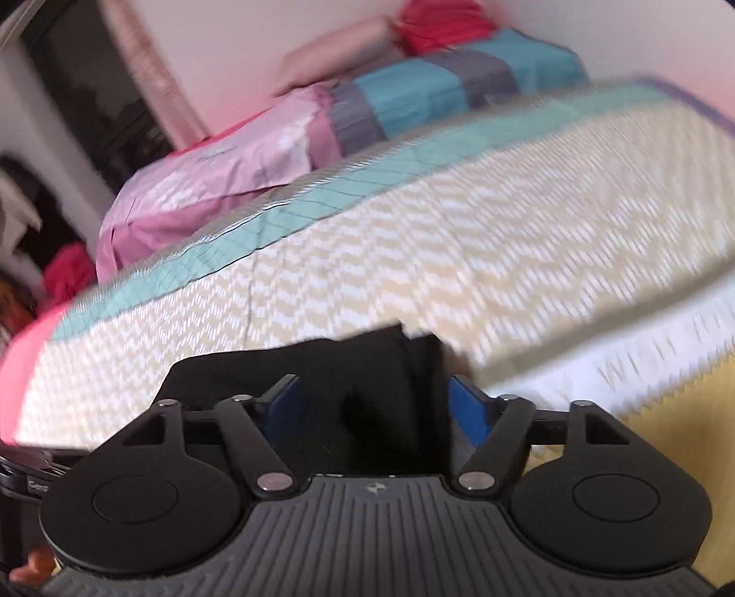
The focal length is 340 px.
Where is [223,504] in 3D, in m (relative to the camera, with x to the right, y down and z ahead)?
(-0.026, 0.035, 0.048)

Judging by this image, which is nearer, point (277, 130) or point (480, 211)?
point (480, 211)

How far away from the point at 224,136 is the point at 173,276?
0.958 meters

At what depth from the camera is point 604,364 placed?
0.607 feet

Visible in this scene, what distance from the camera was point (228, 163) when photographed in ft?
3.171

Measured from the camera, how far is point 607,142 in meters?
0.318

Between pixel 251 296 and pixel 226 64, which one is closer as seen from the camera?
pixel 251 296

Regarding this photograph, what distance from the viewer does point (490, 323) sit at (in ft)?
0.827

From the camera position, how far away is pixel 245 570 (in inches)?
1.37

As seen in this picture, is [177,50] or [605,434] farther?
[177,50]

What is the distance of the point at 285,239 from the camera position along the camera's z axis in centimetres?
48.0

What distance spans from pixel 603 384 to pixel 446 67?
1071 millimetres

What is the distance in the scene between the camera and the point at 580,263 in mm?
247

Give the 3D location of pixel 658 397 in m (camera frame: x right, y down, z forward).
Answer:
(0.181, 0.062, 0.153)

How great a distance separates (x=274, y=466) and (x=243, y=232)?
0.541 m

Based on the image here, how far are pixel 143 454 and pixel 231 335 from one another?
375 millimetres

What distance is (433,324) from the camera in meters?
0.277
